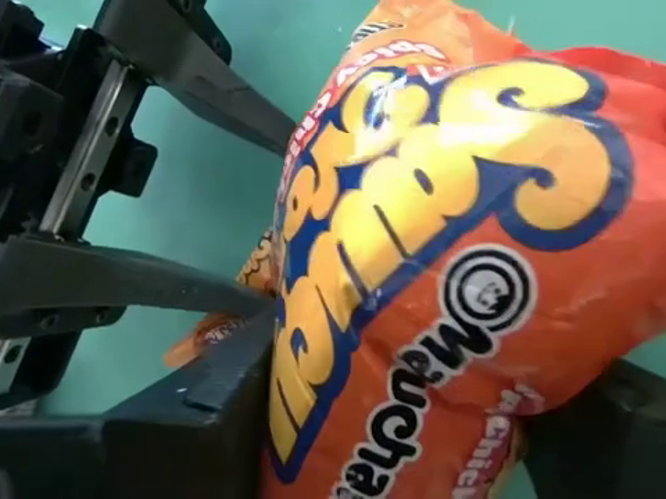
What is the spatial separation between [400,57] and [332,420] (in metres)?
0.063

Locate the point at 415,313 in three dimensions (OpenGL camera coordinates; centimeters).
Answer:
(1.2, -0.9, -6.3)

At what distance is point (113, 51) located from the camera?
14.4cm

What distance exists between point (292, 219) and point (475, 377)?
0.040 meters

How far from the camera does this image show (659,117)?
0.061 metres

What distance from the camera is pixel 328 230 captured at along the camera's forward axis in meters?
0.072

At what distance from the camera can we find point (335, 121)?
3.07 inches

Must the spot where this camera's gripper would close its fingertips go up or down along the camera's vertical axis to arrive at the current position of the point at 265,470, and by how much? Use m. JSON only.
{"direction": "down", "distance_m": 0.019}

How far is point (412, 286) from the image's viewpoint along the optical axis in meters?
0.063

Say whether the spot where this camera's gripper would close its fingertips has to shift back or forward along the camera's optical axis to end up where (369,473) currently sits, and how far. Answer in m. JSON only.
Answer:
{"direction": "back", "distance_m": 0.037}

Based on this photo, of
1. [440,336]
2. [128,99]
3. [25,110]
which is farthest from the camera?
[128,99]

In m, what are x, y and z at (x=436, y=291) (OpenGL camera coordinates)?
(0.014, -0.006, -0.062)

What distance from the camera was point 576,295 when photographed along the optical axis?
0.057m

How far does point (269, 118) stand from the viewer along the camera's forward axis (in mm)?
161

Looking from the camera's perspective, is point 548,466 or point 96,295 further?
point 96,295

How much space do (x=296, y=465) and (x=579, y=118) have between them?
0.066 m

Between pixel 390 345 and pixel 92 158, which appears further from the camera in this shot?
pixel 92 158

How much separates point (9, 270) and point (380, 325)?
119 mm

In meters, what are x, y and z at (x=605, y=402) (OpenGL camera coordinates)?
(0.039, -0.022, -0.062)

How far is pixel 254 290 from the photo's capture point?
160 mm

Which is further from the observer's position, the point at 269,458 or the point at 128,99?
the point at 128,99

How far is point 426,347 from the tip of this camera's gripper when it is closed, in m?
0.045

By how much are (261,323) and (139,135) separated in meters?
0.184

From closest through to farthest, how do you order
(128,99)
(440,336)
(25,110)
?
1. (440,336)
2. (25,110)
3. (128,99)

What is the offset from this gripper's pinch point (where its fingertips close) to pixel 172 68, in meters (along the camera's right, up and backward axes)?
(-0.068, 0.077, -0.040)

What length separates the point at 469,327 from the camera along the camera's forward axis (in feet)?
0.200

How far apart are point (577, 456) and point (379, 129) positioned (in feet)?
0.199
